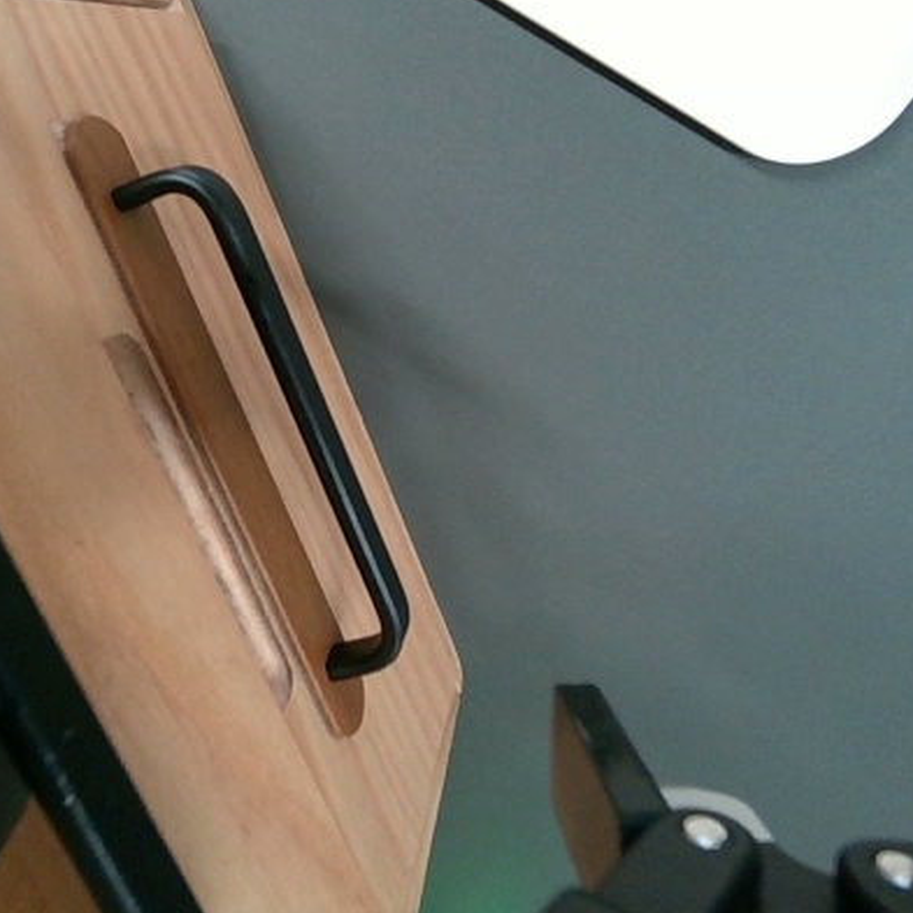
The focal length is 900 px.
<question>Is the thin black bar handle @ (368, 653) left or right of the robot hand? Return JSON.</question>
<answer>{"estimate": "right"}</answer>
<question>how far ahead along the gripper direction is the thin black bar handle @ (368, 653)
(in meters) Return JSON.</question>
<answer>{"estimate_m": 0.125}</answer>
